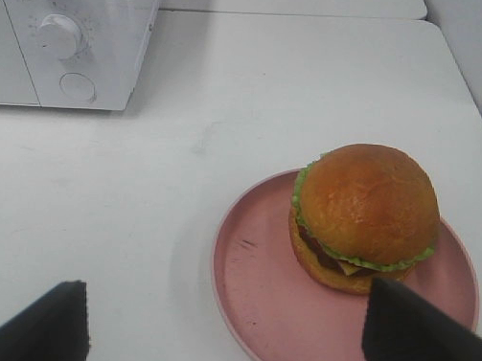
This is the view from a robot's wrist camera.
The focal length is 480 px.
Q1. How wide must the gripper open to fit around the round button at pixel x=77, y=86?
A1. Around 3.5cm, I'd say.

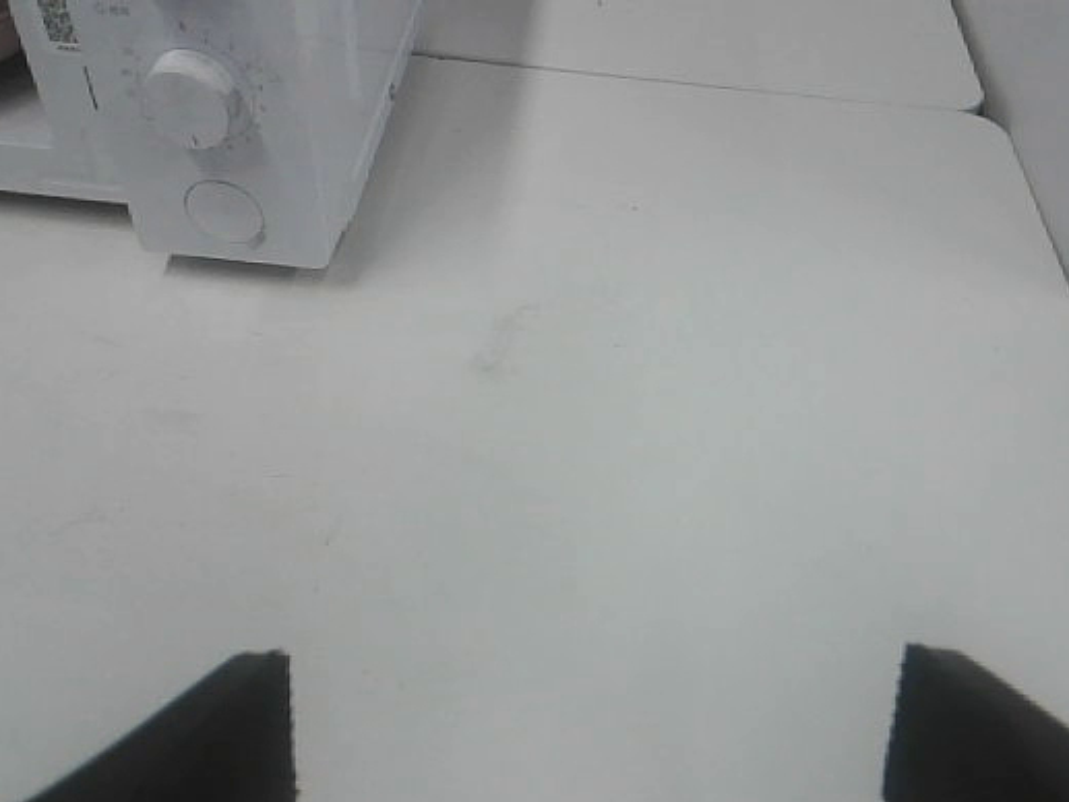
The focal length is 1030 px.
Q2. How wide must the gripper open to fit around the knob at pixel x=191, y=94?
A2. Around 3.8cm, I'd say.

